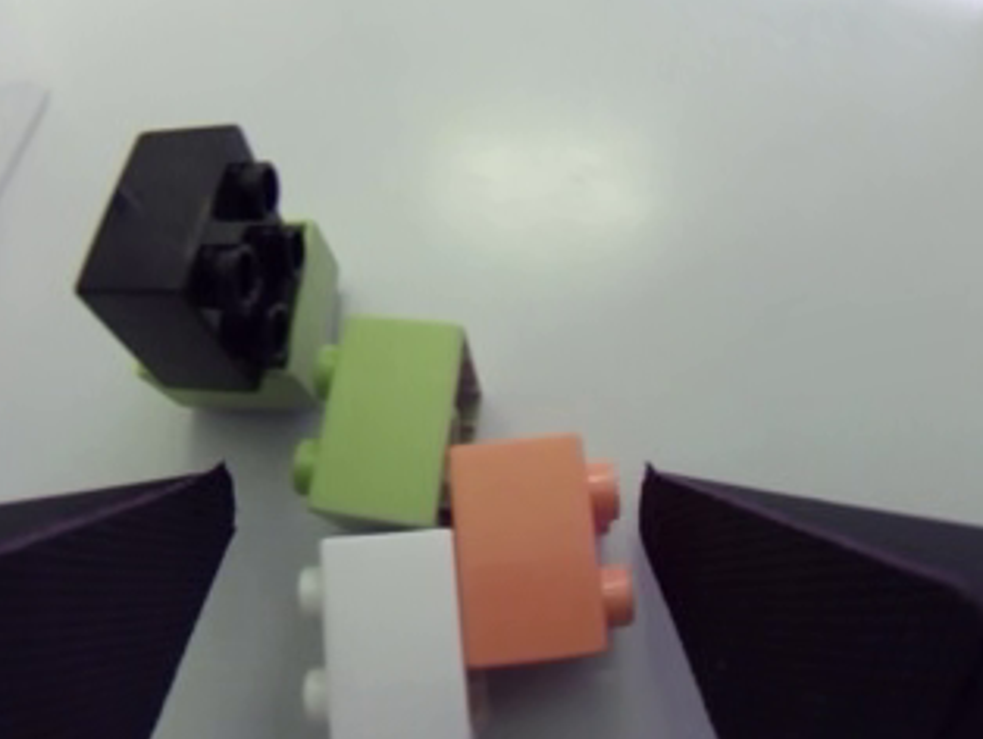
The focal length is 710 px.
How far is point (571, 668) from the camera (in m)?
0.110
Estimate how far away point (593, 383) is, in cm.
13.3
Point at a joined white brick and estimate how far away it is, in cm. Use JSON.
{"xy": [396, 646], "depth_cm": 8.8}
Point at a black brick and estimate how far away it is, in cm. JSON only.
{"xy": [198, 258], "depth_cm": 9.4}
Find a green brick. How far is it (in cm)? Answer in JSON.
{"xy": [389, 414], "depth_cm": 10.3}
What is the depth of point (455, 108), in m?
0.168
